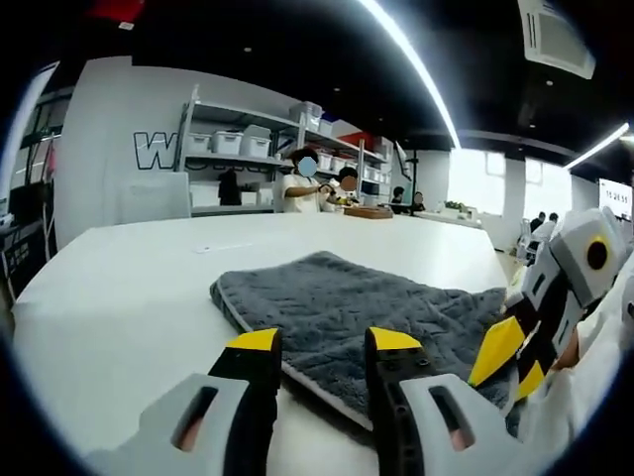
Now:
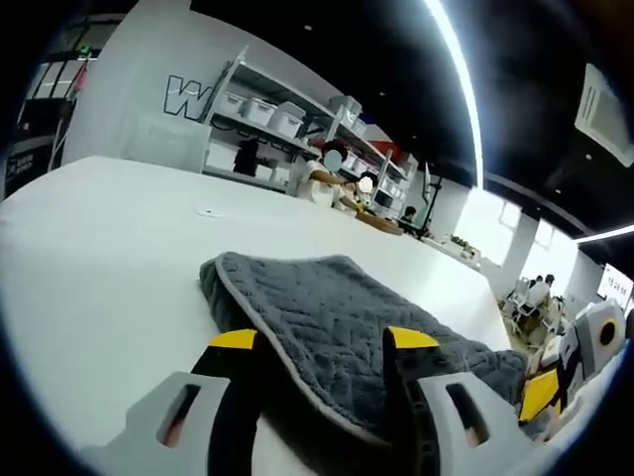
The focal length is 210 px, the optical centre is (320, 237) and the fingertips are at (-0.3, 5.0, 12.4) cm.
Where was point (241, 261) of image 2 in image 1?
[235, 276]
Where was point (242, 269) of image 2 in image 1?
[235, 283]
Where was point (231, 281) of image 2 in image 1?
[226, 296]
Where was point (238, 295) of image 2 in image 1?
[230, 306]
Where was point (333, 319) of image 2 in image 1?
[320, 301]
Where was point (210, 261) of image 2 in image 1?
[215, 282]
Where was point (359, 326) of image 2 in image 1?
[343, 302]
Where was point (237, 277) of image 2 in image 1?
[230, 292]
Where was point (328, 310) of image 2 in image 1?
[315, 296]
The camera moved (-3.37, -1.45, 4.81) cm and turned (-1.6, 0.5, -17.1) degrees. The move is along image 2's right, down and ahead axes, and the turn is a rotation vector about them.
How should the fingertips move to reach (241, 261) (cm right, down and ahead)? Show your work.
In image 1: (235, 276)
Lens distortion: small
Corrected for the turn = (235, 276) rotated by (1.6, -0.5, 17.1) degrees = (226, 243)
Disparity in y = 243 - 261 = -18 px
Pixels from centre = 243 - 237 = 6 px
Depth = (focal length * move down - pixels from centre * move ahead) / disparity = (210 * (-1.45) - 6 * 4.81) / (-18) = (-304.5 - 28.86) / (-18) = -333.36 / (-18) = 18.5 cm
Right of the camera ≈ -7.4 cm
Down from the camera ≈ 2.2 cm
From the fingertips = (right, down, depth) - fingertips = (-7.4, 2.2, 18.5) - (-0.3, 5.0, 12.4) = (-7.1, -2.8, 6.1) cm
Between the fingers? no
